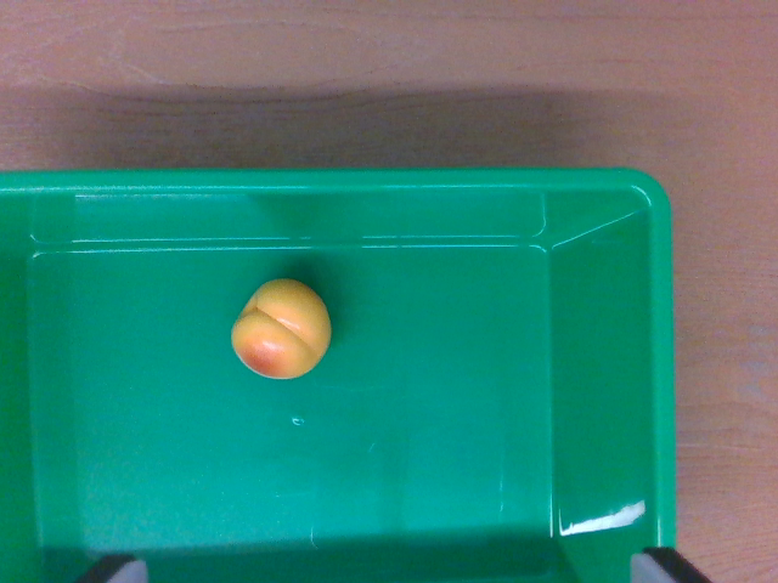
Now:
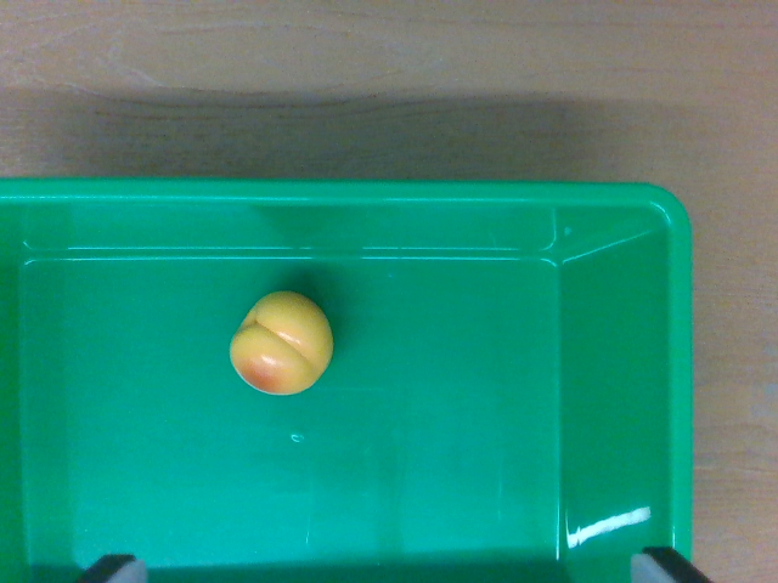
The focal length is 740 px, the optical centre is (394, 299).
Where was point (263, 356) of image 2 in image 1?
[263, 341]
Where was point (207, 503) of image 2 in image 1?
[212, 486]
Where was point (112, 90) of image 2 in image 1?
[114, 87]
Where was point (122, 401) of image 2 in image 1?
[128, 388]
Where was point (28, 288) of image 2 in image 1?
[36, 280]
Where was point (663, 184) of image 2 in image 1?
[648, 171]
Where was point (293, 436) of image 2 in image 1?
[294, 420]
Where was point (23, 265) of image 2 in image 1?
[31, 258]
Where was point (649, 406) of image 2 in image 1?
[635, 382]
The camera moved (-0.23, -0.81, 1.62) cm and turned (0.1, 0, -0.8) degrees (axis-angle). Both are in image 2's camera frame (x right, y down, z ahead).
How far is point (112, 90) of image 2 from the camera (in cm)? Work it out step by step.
In image 1: (114, 87)
Lens distortion: small
Without the rotation = (114, 87) rotated by (-0.1, 0, 0.8) degrees = (117, 85)
Parallax in x = 117 - 112 = 5 px, too small to triangulate
Depth: about 47.4 cm
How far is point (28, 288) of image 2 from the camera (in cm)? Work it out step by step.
In image 1: (36, 280)
Lens distortion: small
Without the rotation = (36, 280) rotated by (-0.1, 0, 0.8) degrees = (36, 276)
Parallax in y = 276 - 288 = -12 px
Pixels from centre = 276 - 299 = -23 px
Depth = (focal length * move down - pixels from centre * move ahead) / parallax = (740 * (-0.81) - (-23) * 1.62) / (-12) = (-599.4 - (-37.26)) / (-12) = -562.14 / (-12) = 46.8 cm
